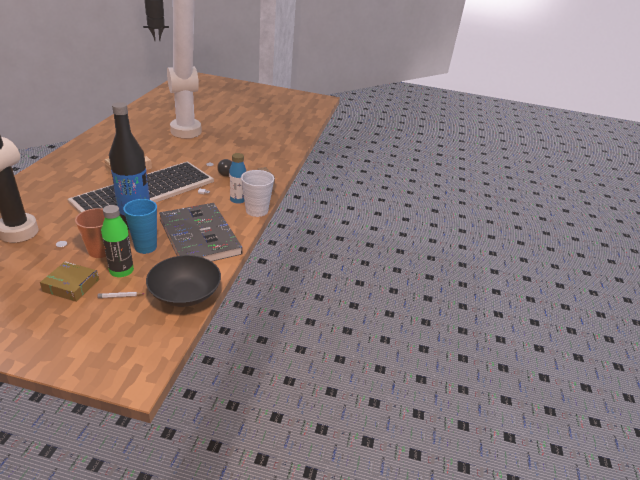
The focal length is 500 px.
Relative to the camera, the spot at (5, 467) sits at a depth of 5.4 ft.
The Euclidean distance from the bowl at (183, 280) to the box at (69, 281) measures 0.7 ft.
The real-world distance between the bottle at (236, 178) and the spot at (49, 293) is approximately 1.7 ft.
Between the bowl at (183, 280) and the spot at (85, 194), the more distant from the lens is the spot at (85, 194).
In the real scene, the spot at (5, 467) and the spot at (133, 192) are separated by 3.8 ft, point to point.
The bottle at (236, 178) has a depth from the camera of 4.3 ft.
